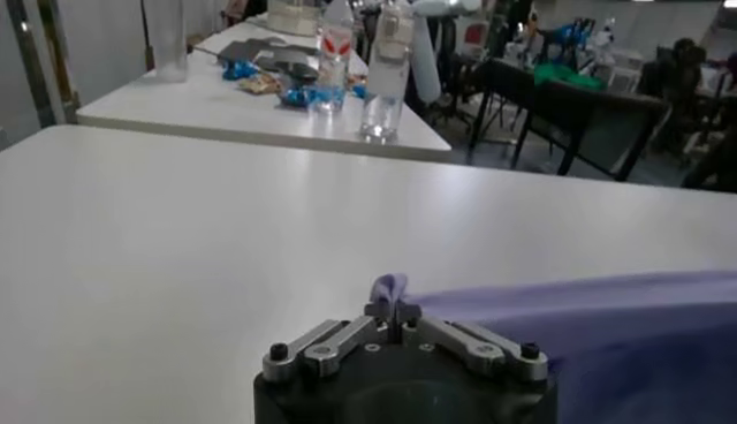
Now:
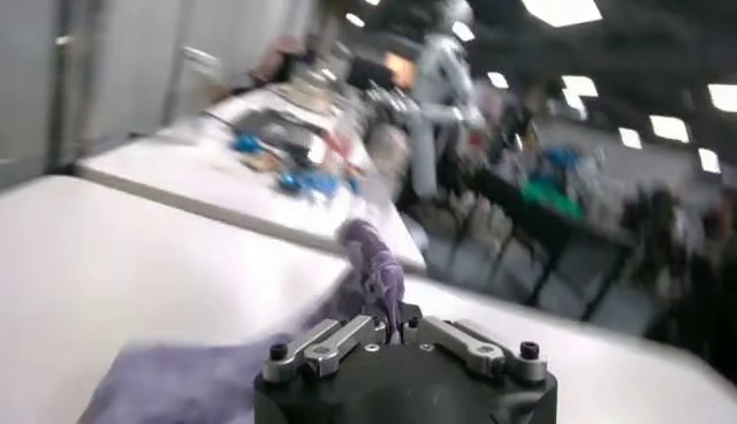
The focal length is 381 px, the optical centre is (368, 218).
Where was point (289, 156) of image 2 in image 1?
[286, 75]
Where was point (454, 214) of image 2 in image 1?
[463, 119]
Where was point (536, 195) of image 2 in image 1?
[547, 76]
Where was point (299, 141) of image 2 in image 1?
[293, 59]
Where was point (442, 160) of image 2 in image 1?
[442, 63]
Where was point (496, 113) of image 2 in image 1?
[492, 4]
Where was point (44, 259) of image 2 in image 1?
[69, 199]
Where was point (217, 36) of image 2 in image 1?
out of view
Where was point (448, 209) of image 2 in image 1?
[456, 114]
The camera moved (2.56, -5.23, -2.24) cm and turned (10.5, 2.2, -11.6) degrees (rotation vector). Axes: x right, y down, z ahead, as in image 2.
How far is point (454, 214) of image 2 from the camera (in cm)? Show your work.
In image 1: (463, 119)
Lens distortion: small
Corrected for the turn = (463, 119) rotated by (-10.5, -2.2, 11.6) degrees = (456, 210)
Shift in y = 210 - 214 = -4 px, too small to triangulate
Depth ≈ 419.6 cm
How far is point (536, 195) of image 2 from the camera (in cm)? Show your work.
In image 1: (547, 76)
Lens distortion: small
Corrected for the turn = (547, 76) rotated by (-10.5, -2.2, 11.6) degrees = (539, 187)
Shift in y = 187 - 195 = -8 px, too small to triangulate
Depth ≈ 255.6 cm
